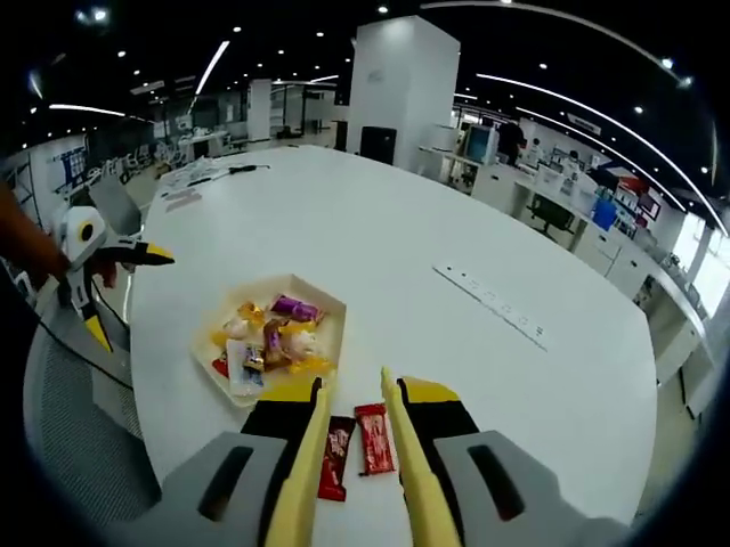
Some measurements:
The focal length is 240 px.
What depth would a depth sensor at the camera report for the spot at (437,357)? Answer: Somewhere near 31.7 centimetres.
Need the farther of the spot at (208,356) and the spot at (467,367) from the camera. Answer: The spot at (467,367) is farther.
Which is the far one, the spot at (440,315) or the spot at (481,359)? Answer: The spot at (440,315), it's more distant.
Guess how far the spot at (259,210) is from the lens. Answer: It's roughly 64.4 centimetres from the lens.
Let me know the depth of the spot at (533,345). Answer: 33.3 centimetres, roughly.
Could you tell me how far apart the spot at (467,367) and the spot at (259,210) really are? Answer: My estimate is 65.0 centimetres.
